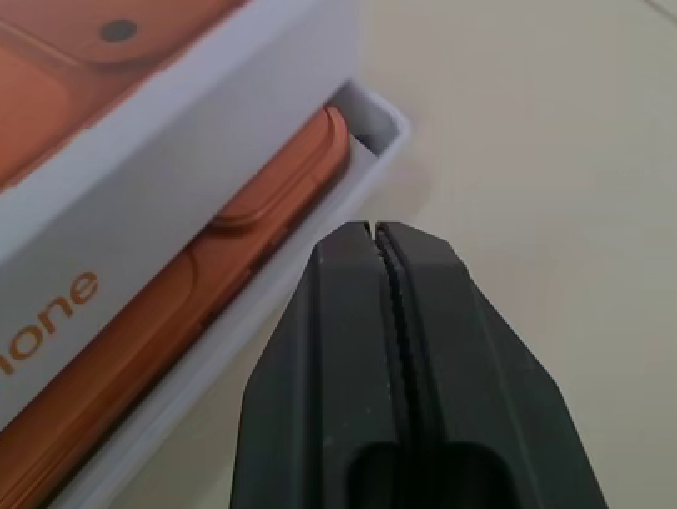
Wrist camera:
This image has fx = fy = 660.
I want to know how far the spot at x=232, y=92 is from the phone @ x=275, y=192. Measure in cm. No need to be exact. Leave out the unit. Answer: 3
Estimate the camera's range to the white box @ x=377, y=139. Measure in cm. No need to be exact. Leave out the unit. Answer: 16
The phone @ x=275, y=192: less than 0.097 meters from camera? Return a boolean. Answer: False
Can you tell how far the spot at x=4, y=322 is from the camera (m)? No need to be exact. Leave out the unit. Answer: 0.09
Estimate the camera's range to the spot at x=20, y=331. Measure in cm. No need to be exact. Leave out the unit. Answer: 10
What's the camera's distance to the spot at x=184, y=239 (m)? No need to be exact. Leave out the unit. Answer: 0.12
